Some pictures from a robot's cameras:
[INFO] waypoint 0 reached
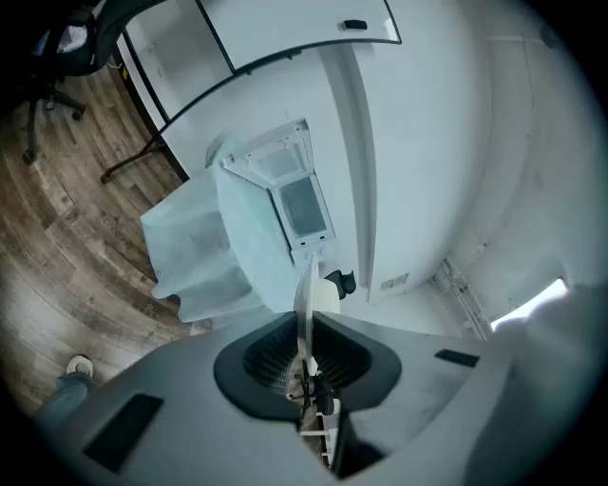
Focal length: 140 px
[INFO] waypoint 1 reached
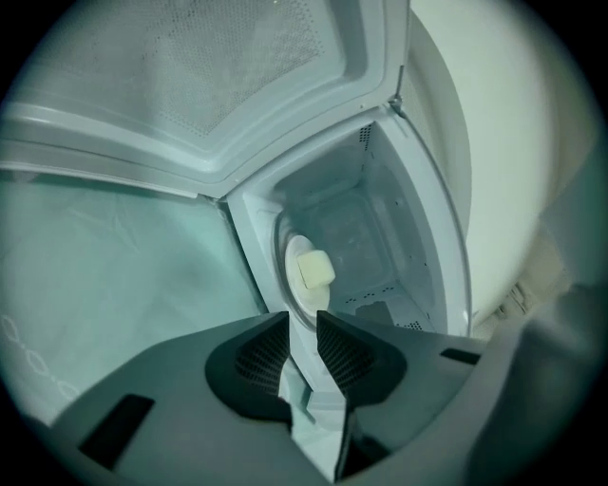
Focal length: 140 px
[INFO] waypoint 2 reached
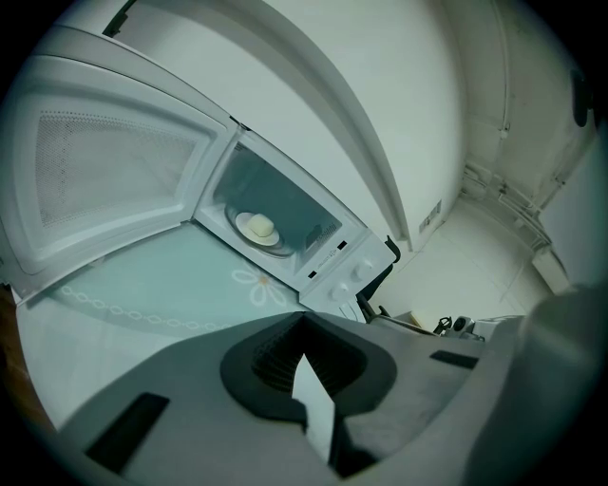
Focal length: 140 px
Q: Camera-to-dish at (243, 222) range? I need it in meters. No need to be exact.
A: 0.36
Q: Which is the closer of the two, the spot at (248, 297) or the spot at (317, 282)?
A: spot at (248, 297)
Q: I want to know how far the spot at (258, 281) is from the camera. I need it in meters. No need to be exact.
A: 0.33
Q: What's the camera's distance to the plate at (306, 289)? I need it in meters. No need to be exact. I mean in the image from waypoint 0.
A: 0.11
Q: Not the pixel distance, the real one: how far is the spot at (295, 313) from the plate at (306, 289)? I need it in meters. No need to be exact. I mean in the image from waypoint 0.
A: 0.02
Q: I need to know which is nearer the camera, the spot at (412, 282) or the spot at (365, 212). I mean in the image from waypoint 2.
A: spot at (365, 212)
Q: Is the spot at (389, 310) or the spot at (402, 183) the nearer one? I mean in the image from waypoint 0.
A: spot at (402, 183)
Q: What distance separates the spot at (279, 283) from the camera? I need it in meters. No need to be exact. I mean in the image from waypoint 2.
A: 0.38
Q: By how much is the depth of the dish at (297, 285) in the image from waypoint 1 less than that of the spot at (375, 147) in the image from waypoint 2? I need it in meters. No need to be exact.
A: 0.57
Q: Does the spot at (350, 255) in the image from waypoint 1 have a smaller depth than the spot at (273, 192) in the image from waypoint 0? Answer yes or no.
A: yes
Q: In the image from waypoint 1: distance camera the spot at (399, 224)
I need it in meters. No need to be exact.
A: 0.24
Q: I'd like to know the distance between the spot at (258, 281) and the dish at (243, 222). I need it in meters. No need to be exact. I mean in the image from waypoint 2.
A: 0.16
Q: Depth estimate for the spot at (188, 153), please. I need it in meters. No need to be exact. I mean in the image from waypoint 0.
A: 0.79
